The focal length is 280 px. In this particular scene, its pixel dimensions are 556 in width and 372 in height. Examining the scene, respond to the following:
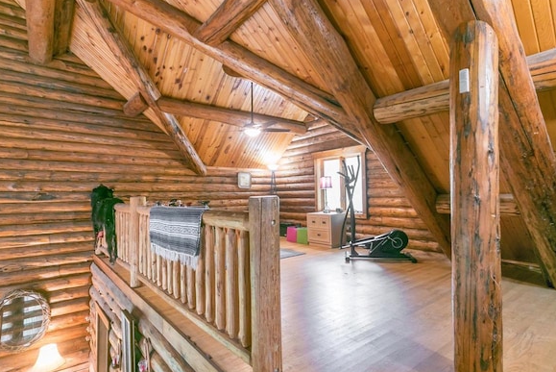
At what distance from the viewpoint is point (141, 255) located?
323 cm

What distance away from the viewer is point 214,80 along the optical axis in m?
5.14

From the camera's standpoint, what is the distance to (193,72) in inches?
193

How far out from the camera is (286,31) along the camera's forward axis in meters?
2.94

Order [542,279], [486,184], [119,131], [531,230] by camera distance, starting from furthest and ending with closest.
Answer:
[119,131], [542,279], [531,230], [486,184]

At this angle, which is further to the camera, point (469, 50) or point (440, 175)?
point (440, 175)

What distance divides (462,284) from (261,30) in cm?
305

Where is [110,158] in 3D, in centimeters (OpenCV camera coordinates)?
(-334, -56, 567)

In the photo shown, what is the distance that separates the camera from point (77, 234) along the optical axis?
5308mm

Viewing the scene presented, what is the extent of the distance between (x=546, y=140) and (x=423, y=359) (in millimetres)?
2070

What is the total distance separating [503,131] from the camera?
2.28 metres

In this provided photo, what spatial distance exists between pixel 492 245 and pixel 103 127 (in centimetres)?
642

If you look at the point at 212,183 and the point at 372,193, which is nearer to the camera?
the point at 372,193

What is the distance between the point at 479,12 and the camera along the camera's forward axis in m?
1.71

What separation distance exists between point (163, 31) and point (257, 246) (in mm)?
4005

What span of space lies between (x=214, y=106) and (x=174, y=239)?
386cm

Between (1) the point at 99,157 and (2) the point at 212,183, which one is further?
(2) the point at 212,183

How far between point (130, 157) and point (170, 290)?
13.9ft

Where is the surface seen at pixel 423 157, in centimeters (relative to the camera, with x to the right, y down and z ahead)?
(182, -36, 340)

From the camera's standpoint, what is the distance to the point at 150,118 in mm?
6107

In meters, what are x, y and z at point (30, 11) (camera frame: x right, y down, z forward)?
(-3.36, -2.37, 3.88)

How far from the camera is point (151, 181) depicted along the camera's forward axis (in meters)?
6.15

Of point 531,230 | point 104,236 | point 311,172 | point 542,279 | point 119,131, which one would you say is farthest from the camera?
point 311,172
